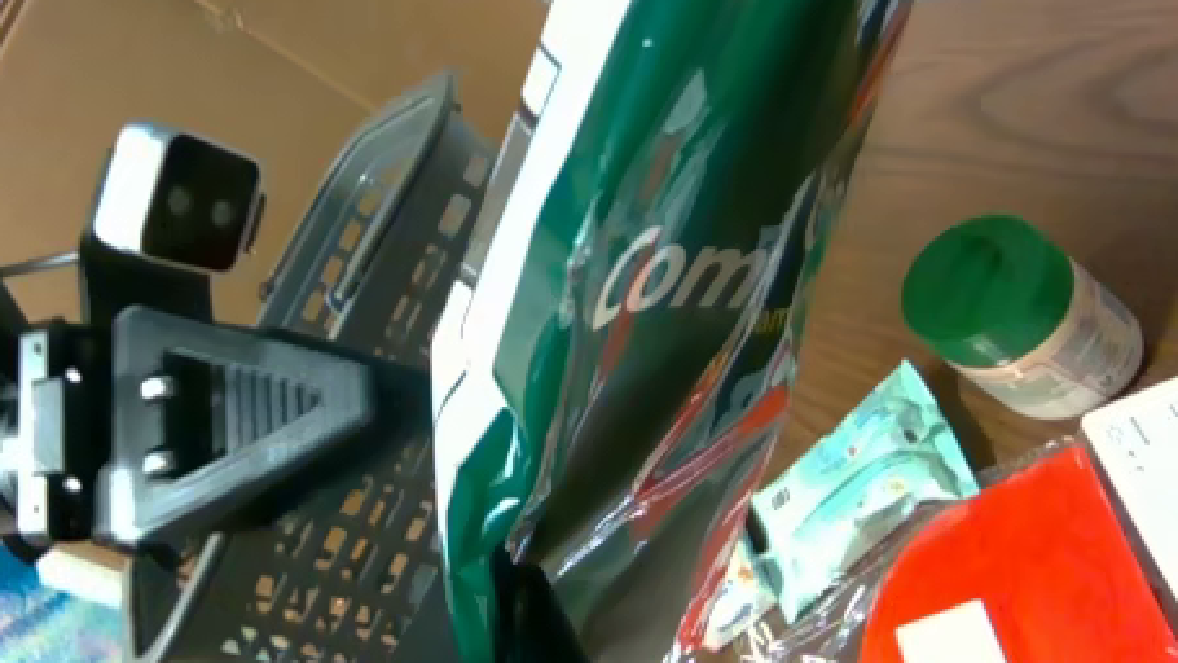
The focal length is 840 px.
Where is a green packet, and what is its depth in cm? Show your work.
Position in the image: (884, 464)
Edge pixels: (761, 552), (946, 423)
Span in the image = √((946 − 761)² + (552 − 423)²) = 226 px
Real span ≈ 12.3 cm
Distance = focal length × real span ÷ span in the image = 840 × 12.3 ÷ 226 = 45.7 cm
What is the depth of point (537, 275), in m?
0.08
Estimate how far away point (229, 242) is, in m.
0.28
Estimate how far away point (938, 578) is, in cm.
38.4
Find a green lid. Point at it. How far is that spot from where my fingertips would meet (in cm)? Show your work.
Where the fingertips would meet: at (474, 639), depth ≈ 9.5 cm
Green lid: at (987, 280), depth ≈ 36.0 cm
Ahead = object depth − fingertip depth = 36.0 − 9.5 = 26.5 cm
Right of the fingertips ≈ 22.1 cm
Down from the fingertips ≈ -5.6 cm
Total distance = √(ahead² + right² + down²) = √(26.5² + 22.1² + (-5.6)²) = 35.0 cm
